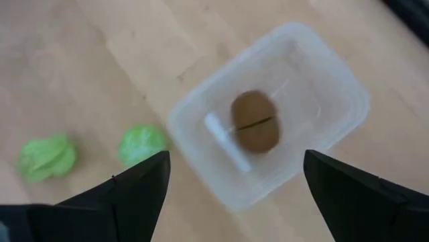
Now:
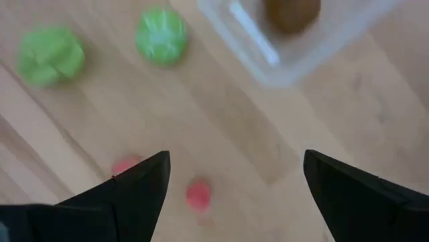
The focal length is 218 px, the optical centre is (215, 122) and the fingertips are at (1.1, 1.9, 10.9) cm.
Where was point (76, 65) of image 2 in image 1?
[66, 166]
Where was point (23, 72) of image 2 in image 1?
[21, 170]
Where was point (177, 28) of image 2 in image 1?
[156, 144]
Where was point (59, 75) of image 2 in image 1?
[50, 175]
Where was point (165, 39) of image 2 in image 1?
[141, 155]
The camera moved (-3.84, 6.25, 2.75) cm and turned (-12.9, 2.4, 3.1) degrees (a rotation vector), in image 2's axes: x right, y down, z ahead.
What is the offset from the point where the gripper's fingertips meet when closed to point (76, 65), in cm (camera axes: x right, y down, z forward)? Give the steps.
Same point in image 1: (66, 166)
Lens distortion: small
With the camera's turn undone = (66, 166) rotated by (12.9, -2.4, -3.1) degrees = (57, 125)
Disparity in y = 125 - 65 = 60 px
Pixels from centre = 125 - 122 = 3 px
Depth = (focal length * move down - pixels from centre * move ahead) / disparity = (218 * 6.25 - 3 * 2.75) / 60 = (1362.5 - 8.25) / 60 = 1354.25 / 60 = 22.6 cm
Right of the camera ~ -14.7 cm
Down from the camera ~ -5.9 cm
Offset = (right, down, depth) - fingertips = (-14.7, -5.9, 22.6) - (1.1, 1.9, 10.9) = (-15.8, -7.8, 11.7) cm
If I closed now, would that point be between the fingertips? no
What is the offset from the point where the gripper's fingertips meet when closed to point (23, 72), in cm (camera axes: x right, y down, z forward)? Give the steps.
Same point in image 1: (21, 170)
Lens distortion: small
With the camera's turn undone = (21, 170) rotated by (12.9, -2.4, -3.1) degrees = (12, 132)
Disparity in y = 132 - 72 = 60 px
Pixels from centre = 132 - 122 = 10 px
Depth = (focal length * move down - pixels from centre * move ahead) / disparity = (218 * 6.25 - 10 * 2.75) / 60 = (1362.5 - 27.5) / 60 = 1335 / 60 = 22.2 cm
Right of the camera ~ -19.9 cm
Down from the camera ~ -5.2 cm
Offset = (right, down, depth) - fingertips = (-19.9, -5.2, 22.2) - (1.1, 1.9, 10.9) = (-21.0, -7.1, 11.3) cm
If I closed now, would that point be between the fingertips? no
